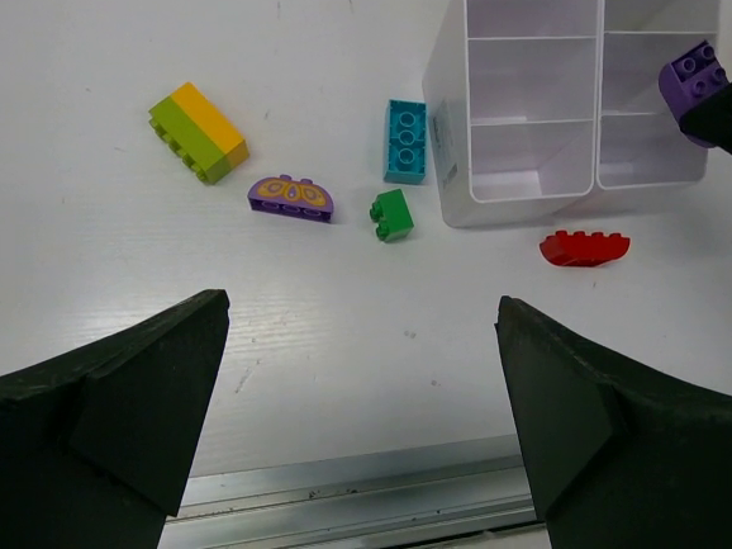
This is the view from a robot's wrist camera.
### From the camera's view, would pushing the small green brick at [389, 212] on its left side make it slide toward the red lego at [564, 250]?
yes

### Which direction, right or left, is a sideways-moving arm going if it passes over the small green brick at [389, 212] before the red lego at [564, 250]?
right

